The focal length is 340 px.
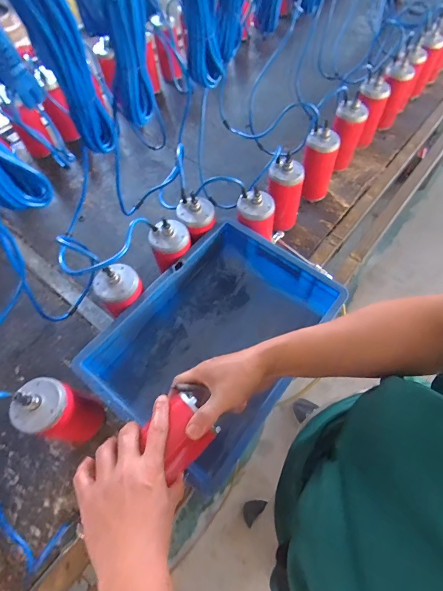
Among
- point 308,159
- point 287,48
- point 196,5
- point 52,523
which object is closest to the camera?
point 196,5

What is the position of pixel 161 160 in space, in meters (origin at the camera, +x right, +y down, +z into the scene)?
(-0.176, -0.401, 0.997)

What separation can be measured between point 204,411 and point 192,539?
1.008 m

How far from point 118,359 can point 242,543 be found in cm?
94.6

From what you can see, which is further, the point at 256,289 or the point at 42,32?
the point at 256,289

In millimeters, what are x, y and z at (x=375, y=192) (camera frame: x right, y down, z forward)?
(433, -289, 903)

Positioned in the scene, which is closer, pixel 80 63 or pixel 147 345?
pixel 80 63

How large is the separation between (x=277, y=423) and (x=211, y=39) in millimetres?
1215

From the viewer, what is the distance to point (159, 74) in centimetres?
107.5

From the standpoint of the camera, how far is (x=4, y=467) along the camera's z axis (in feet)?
2.048

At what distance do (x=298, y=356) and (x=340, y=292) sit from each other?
0.690 ft

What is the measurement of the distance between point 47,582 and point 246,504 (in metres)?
0.812

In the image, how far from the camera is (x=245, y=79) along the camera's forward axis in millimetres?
1228

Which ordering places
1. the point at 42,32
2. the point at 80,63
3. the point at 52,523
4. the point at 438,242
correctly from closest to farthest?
the point at 42,32 < the point at 80,63 < the point at 52,523 < the point at 438,242

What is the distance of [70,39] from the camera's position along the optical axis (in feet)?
1.289

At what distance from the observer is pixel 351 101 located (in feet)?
2.585

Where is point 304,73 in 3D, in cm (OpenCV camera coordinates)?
(24.5, -65.5, 95.1)

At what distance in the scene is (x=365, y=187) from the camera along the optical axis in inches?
36.08

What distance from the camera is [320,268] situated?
75.6cm

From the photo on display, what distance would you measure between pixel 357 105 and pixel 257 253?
0.472 metres

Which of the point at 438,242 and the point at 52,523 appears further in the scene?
the point at 438,242

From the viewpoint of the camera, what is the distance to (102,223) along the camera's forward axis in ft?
2.905

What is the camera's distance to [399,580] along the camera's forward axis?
0.692ft
